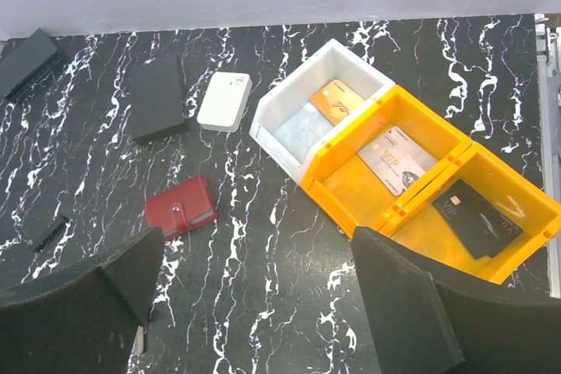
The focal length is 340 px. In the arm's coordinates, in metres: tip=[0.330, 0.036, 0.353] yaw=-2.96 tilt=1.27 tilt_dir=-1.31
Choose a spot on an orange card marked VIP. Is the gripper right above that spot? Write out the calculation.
Orange card marked VIP: at (335, 100)
Going straight down, the gripper lands at: (318, 295)
Error right in the picture ≈ 0.051 m
Error up in the picture ≈ 0.292 m
Picture right, in the arm's axes = (cos(yaw), sin(yaw)) = (cos(-2.96), sin(-2.96)) = (-0.984, -0.181)
Picture up, in the arm's axes = (-sin(yaw), cos(yaw)) = (0.181, -0.984)
Move = error right · picture right + error up · picture up = 0.051 · (-0.984, -0.181) + 0.292 · (0.181, -0.984) = (0.003, -0.297) m
Target = tip + move = (0.330, 0.036) + (0.003, -0.297) = (0.333, -0.261) m
Length of the move = √(0.003² + (-0.297)²) = 0.297 m
Lined up (within 0.02 m)? 0.297 ≥ 0.02, so no
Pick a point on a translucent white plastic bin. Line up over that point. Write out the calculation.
Translucent white plastic bin: at (333, 64)
Going straight down, the gripper lands at: (318, 295)
Error right in the picture ≈ 0.053 m
Error up in the picture ≈ 0.334 m
Picture right, in the arm's axes = (cos(yaw), sin(yaw)) = (cos(-2.96), sin(-2.96)) = (-0.984, -0.181)
Picture up, in the arm's axes = (-sin(yaw), cos(yaw)) = (0.181, -0.984)
Move = error right · picture right + error up · picture up = 0.053 · (-0.984, -0.181) + 0.334 · (0.181, -0.984) = (0.008, -0.338) m
Target = tip + move = (0.330, 0.036) + (0.008, -0.338) = (0.338, -0.302) m
Length of the move = √(0.008² + (-0.338)²) = 0.338 m
Lined up before the move (within 0.02 m)? 0.338 ≥ 0.02, so no
